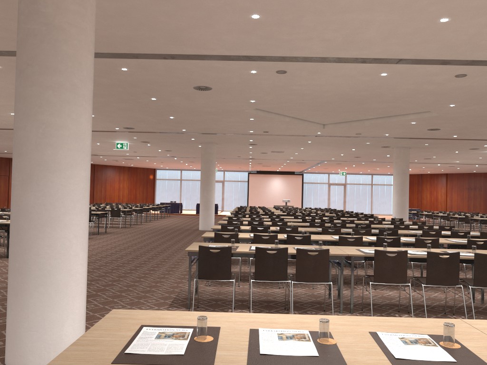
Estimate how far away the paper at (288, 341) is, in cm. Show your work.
Edges: (259, 341), (314, 343)
Real size: about 29.2 cm
Size in pixels = sqrt((314 - 259)^2 + (343 - 341)^2) = 55 px
Focal length: about 420 px
Depth = focal length * real size / size in pixels = 420 * 29.2 / 55 = 223.0 cm
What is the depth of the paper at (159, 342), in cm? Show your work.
Edges: (125, 352), (193, 328)
Real size: about 37.6 cm
Size in pixels = sqrt((193 - 125)^2 + (352 - 328)^2) = 72 px
Depth = focal length * real size / size in pixels = 420 * 37.6 / 72 = 219.3 cm
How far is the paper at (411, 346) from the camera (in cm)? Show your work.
Edges: (376, 332), (456, 361)
Real size: about 44.5 cm
Size in pixels = sqrt((456 - 376)^2 + (361 - 332)^2) = 85 px
Depth = focal length * real size / size in pixels = 420 * 44.5 / 85 = 219.9 cm
